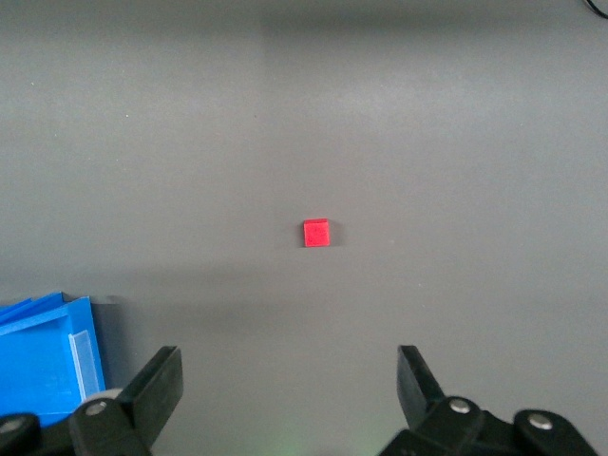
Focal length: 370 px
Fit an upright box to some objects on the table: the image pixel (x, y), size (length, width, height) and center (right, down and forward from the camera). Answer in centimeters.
red cube: [316, 232]; [4.0, 3.7, 3.1]; [2.0, 0.5, 57.5] cm

